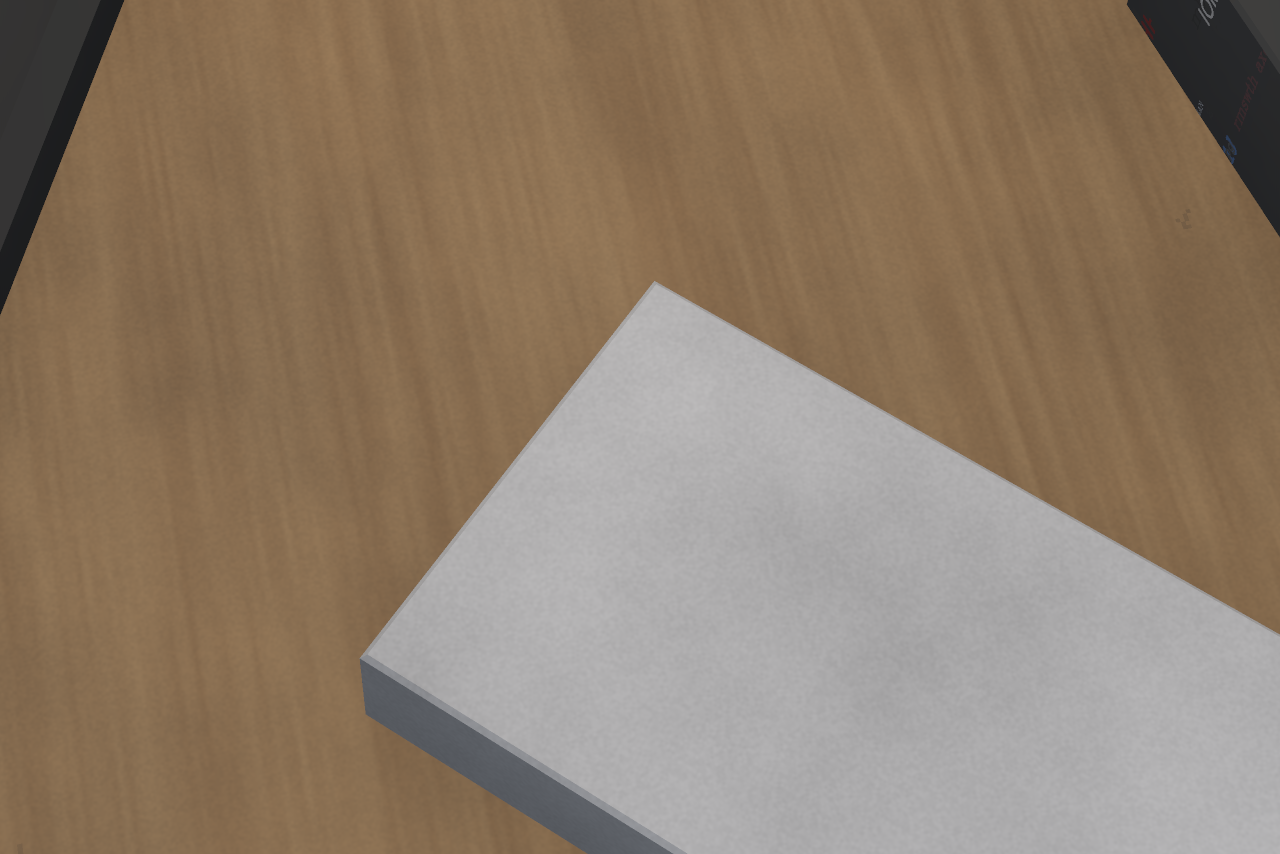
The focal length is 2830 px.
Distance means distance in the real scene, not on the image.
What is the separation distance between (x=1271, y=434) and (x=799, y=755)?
103 mm

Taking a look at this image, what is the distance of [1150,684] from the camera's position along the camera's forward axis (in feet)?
1.299

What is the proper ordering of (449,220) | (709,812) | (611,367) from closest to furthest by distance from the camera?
(709,812)
(611,367)
(449,220)

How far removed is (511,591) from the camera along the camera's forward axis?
0.399m

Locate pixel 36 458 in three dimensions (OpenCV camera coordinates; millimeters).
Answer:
(-92, 5, 430)

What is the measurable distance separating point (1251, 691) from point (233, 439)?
0.513ft

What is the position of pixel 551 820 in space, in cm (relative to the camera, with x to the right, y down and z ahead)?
(-1.2, 5.6, 39.9)

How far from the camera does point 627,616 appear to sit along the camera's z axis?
398 mm

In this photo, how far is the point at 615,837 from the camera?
15.34 inches

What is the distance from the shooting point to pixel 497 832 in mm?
403

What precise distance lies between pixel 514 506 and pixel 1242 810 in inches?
4.34

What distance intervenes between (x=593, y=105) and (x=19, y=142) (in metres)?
0.093

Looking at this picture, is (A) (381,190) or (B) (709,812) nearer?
(B) (709,812)

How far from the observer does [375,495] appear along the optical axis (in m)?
0.430

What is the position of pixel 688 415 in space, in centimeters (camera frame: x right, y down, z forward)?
(0.7, -0.2, 41.5)

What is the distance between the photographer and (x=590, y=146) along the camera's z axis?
0.464m

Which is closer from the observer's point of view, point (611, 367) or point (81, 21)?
point (611, 367)

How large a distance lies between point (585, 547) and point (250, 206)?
0.092m

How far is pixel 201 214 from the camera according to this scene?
454mm

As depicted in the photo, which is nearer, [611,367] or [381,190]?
[611,367]

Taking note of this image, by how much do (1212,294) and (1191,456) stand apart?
3.1 centimetres

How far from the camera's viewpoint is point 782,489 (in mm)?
409

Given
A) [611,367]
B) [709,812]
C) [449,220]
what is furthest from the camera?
[449,220]
